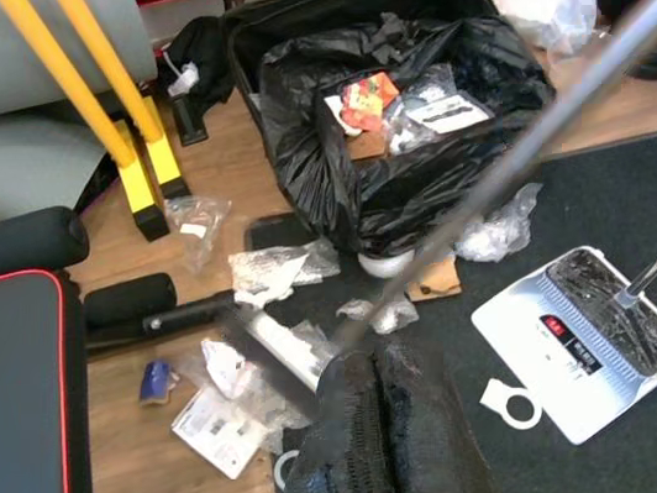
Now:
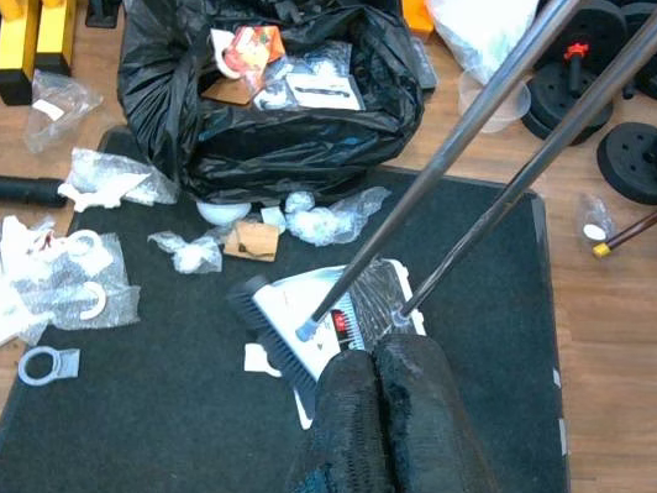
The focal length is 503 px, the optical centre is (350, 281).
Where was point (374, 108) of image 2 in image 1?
[505, 109]
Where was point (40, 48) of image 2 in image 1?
[161, 180]
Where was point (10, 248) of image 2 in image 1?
[218, 369]
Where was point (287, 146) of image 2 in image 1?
[438, 176]
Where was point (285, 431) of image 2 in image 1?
[557, 454]
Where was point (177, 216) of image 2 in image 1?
[349, 283]
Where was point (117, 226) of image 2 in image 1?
[300, 313]
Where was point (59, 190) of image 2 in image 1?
[236, 299]
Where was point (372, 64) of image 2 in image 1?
[484, 71]
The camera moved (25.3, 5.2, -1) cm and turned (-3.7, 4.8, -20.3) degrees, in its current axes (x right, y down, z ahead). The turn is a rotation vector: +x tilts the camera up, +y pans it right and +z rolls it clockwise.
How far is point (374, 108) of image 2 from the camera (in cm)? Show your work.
In image 1: (505, 109)
Lens distortion: small
Corrected for the turn = (505, 109) rotated by (3.7, -4.8, 20.3) degrees = (518, 135)
Disparity in x = 518 - 374 = 144 px
Pixels from centre = 518 - 350 = 168 px
Depth = (focal length * move right - pixels from centre * move ahead) / disparity = (503 * 25.3 - 168 * (-1)) / 144 = (12725.9 - (-168)) / 144 = 12893.9 / 144 = 89.5 cm
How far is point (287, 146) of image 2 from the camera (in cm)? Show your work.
In image 1: (438, 176)
Lens distortion: small
Corrected for the turn = (438, 176) rotated by (3.7, -4.8, 20.3) degrees = (433, 174)
Disparity in x = 433 - 287 = 146 px
Pixels from centre = 433 - 350 = 83 px
Depth = (focal length * move right - pixels from centre * move ahead) / disparity = (503 * 25.3 - 83 * (-1)) / 146 = (12725.9 - (-83)) / 146 = 12808.9 / 146 = 87.7 cm
